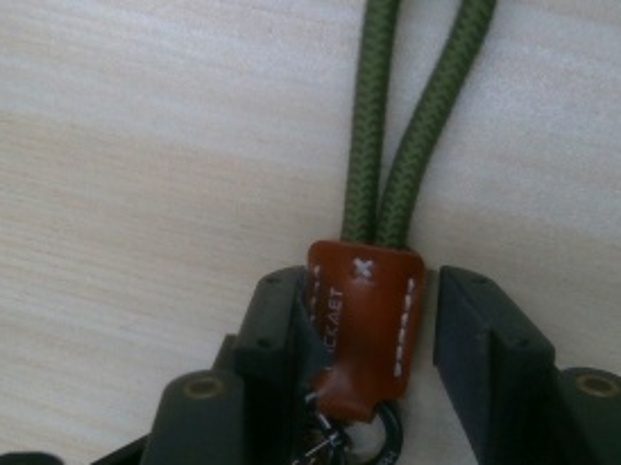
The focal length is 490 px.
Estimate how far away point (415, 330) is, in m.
0.093
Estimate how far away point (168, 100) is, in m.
0.120
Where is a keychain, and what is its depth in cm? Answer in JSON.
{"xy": [363, 296], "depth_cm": 9.0}
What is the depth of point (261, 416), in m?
0.072
